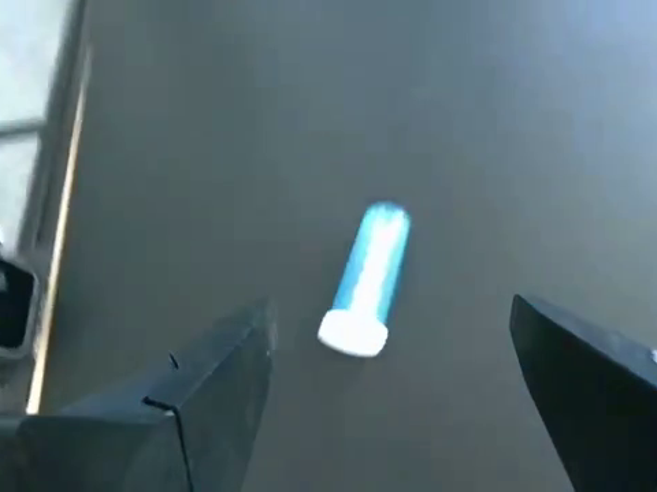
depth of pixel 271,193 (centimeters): 24
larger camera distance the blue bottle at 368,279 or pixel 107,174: pixel 107,174
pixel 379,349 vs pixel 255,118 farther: pixel 255,118
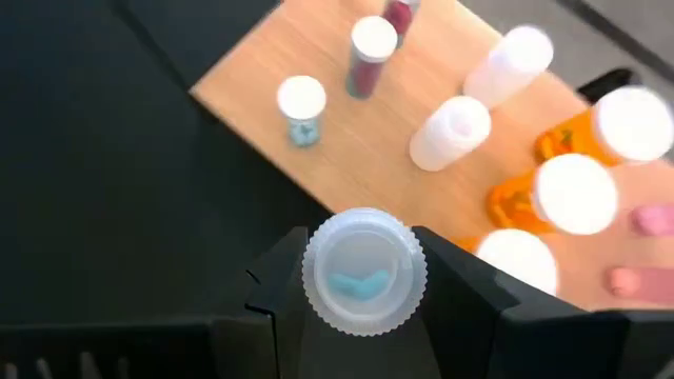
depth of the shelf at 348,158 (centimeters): 25
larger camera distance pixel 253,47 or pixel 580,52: pixel 580,52
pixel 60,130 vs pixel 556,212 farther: pixel 60,130
